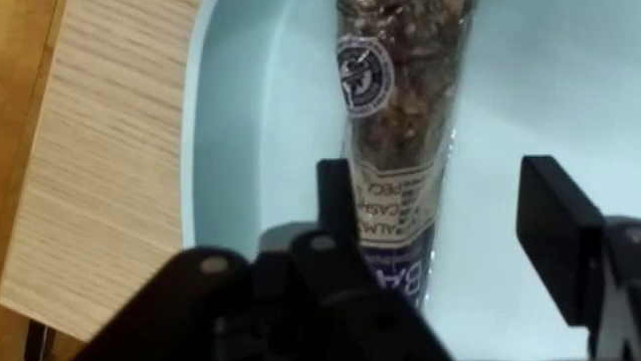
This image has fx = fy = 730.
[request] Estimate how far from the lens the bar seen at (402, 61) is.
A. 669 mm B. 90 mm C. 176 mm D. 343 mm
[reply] C. 176 mm
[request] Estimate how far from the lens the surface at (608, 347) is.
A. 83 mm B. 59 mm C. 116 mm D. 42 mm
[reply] C. 116 mm
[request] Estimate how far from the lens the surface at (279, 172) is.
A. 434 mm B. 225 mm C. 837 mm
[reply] B. 225 mm
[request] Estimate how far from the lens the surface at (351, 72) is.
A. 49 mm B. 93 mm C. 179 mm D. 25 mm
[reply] C. 179 mm
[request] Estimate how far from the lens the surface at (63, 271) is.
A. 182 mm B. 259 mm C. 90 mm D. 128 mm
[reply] B. 259 mm
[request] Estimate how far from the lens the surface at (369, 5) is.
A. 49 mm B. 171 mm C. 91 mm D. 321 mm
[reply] B. 171 mm
